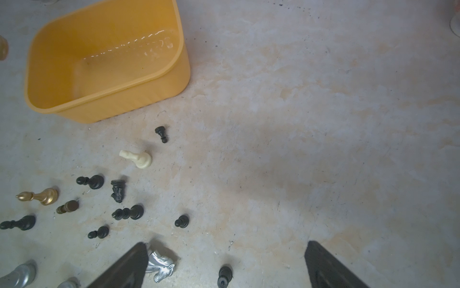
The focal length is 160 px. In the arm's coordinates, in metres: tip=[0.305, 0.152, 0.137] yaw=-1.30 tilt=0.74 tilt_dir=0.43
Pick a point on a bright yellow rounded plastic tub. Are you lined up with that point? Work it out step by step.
Bright yellow rounded plastic tub: at (107, 62)
Where the gripper would land, going straight down: (240, 216)
Offset right in the picture ≈ -0.249 m
Offset up in the picture ≈ 0.250 m
Picture right, in the arm's axes = (cos(yaw), sin(yaw)) = (cos(-1.30), sin(-1.30)) = (0.267, -0.964)
Picture up, in the arm's axes = (-sin(yaw), cos(yaw)) = (0.964, 0.267)
Move = offset right * picture right + offset up * picture up = -0.249 * (0.267, -0.964) + 0.250 * (0.964, 0.267) = (0.175, 0.307) m
New position = tip + move = (0.305, 0.152) + (0.175, 0.307) = (0.480, 0.459) m
Length of the move = sqrt(0.175^2 + 0.307^2) = 0.353 m
Lined up (within 0.02 m)? 0.353 >= 0.02, so no
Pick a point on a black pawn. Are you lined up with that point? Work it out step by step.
Black pawn: at (94, 182)
Where the gripper would land, going straight down: (240, 216)
Offset right in the picture ≈ -0.222 m
Offset up in the picture ≈ 0.041 m
Picture right, in the arm's axes = (cos(yaw), sin(yaw)) = (cos(-1.30), sin(-1.30)) = (0.267, -0.964)
Picture up, in the arm's axes = (-sin(yaw), cos(yaw)) = (0.964, 0.267)
Move = offset right * picture right + offset up * picture up = -0.222 * (0.267, -0.964) + 0.041 * (0.964, 0.267) = (-0.020, 0.225) m
New position = tip + move = (0.305, 0.152) + (-0.020, 0.225) = (0.285, 0.377) m
Length of the move = sqrt((-0.020)^2 + 0.225^2) = 0.226 m
Lined up (within 0.02 m)? 0.226 >= 0.02, so no
